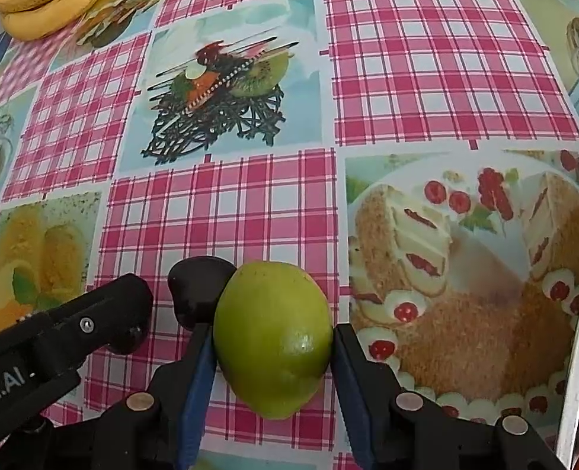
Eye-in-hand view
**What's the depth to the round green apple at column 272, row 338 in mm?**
102

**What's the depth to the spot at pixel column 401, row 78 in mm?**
162

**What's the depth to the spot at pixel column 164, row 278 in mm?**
159

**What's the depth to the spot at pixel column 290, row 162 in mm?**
160

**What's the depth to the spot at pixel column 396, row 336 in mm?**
127

